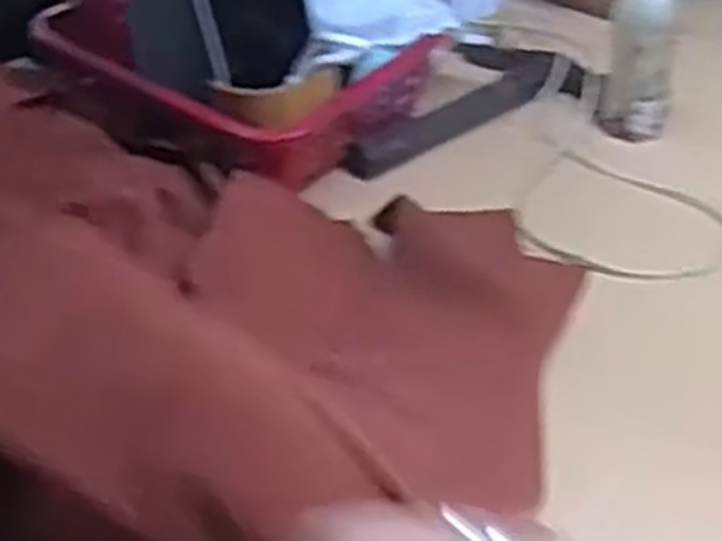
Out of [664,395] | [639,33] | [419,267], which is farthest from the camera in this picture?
[639,33]

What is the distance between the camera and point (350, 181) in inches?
30.01

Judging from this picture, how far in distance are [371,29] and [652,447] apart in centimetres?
33.8

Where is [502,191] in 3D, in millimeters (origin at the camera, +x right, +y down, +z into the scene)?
(91, -51, 754)

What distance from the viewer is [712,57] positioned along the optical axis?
85.3 cm

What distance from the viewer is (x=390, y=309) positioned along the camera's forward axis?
65.7 cm

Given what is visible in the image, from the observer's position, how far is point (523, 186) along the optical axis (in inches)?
29.82

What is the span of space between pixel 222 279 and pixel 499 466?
7.02 inches

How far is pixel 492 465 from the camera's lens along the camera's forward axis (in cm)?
58.0

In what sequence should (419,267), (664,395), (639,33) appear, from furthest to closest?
1. (639,33)
2. (419,267)
3. (664,395)

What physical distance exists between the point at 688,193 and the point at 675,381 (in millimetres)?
167

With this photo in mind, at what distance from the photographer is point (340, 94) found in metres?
0.744

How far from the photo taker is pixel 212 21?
0.721 metres

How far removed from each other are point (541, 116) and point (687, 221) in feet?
0.426

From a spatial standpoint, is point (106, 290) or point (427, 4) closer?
point (106, 290)

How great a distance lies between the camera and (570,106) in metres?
0.811

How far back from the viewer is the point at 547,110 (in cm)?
80.9

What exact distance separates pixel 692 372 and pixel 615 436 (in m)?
0.069

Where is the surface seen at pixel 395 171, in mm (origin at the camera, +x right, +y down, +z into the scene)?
(22, -66, 766)

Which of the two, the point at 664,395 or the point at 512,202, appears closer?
the point at 664,395

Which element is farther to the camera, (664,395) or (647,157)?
(647,157)

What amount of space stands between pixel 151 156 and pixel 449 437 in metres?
0.271

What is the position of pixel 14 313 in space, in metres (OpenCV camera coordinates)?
(-0.141, 0.017, 0.465)
